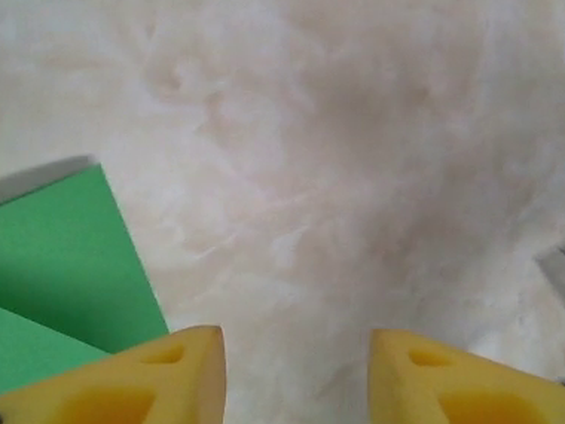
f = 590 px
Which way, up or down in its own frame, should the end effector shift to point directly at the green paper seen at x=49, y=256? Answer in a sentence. Go down.
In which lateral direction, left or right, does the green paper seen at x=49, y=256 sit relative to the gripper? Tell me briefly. Confirmed: left.
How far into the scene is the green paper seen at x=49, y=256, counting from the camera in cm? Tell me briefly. Roughly 17.8 cm.
